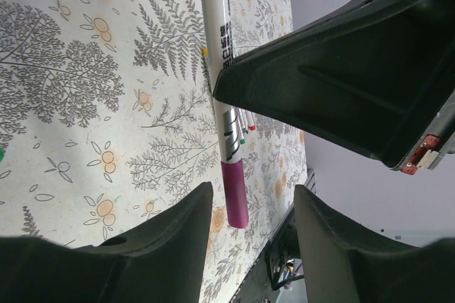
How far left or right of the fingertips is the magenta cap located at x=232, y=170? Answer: 1.0 cm to the left.
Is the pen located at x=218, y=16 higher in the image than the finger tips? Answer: Yes.
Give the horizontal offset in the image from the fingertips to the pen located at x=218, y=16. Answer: 1.3 cm to the left.
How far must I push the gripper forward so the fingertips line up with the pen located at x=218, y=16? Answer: 2.2 cm.
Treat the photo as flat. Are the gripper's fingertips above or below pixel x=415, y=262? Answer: Above.
